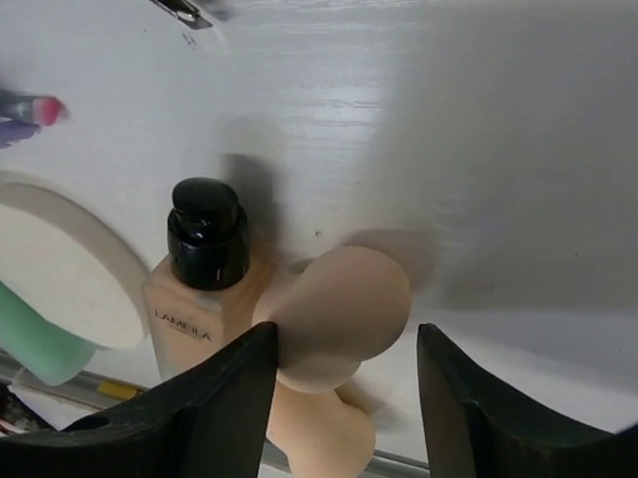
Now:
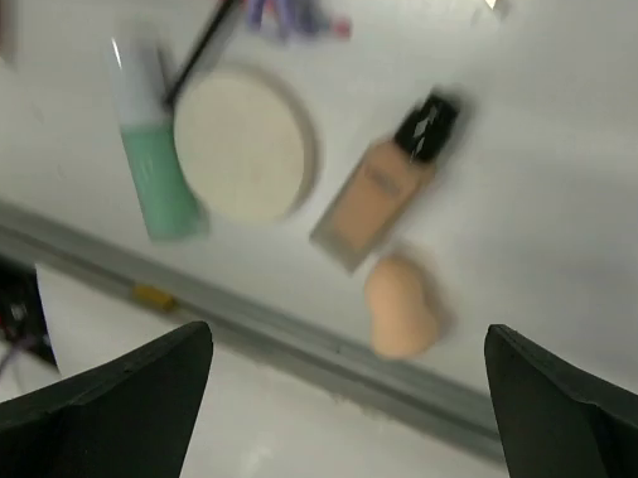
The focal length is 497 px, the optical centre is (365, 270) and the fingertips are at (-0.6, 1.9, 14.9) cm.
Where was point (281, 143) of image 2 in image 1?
[86, 268]
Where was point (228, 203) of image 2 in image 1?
[90, 330]
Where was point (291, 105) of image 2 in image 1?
[63, 225]
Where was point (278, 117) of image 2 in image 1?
[58, 240]
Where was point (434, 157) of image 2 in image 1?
[240, 273]
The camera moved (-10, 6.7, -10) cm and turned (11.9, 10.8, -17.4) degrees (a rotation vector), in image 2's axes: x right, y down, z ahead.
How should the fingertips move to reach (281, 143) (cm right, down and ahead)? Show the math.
Same point in image 1: (86, 268)
Lens distortion: small
Corrected for the turn = (86, 268) rotated by (-11.9, -10.8, 17.4) degrees = (-54, 266)
Parallax in x = -54 - 281 = -335 px
Pixels from centre = -54 - 365 = -419 px
Depth = (focal length * move right - pixels from centre * move ahead) / parallax = (497 * (-10) - (-419) * (-10)) / (-335) = (-4970 - 4190) / (-335) = -9160 / (-335) = 27.3 cm
Right of the camera = (x - centre x) * depth / focal length = (281 - 365) * 27.3 / 497 = -4.6 cm
Down from the camera = (y - centre y) * depth / focal length = (143 - 270) * 27.3 / 497 = -7.0 cm
Offset = (right, down, depth) - fingertips = (-4.6, -7.0, 27.3) - (-0.6, 1.9, 14.9) = (-4.0, -8.9, 12.4) cm
Between the fingers? no
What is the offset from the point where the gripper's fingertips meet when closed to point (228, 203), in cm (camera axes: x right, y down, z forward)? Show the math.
Same point in image 1: (90, 330)
Lens distortion: small
Corrected for the turn = (90, 330) rotated by (-11.9, -10.8, 17.4) degrees = (-83, 336)
Parallax in x = -83 - 228 = -311 px
Pixels from centre = -83 - 365 = -448 px
Depth = (focal length * move right - pixels from centre * move ahead) / parallax = (497 * (-10) - (-448) * (-10)) / (-311) = (-4970 - 4480) / (-311) = -9450 / (-311) = 30.4 cm
Right of the camera = (x - centre x) * depth / focal length = (228 - 365) * 30.4 / 497 = -8.4 cm
Down from the camera = (y - centre y) * depth / focal length = (203 - 270) * 30.4 / 497 = -4.1 cm
Offset = (right, down, depth) - fingertips = (-8.4, -4.1, 30.4) - (-0.6, 1.9, 14.9) = (-7.8, -6.0, 15.5) cm
Between the fingers? no
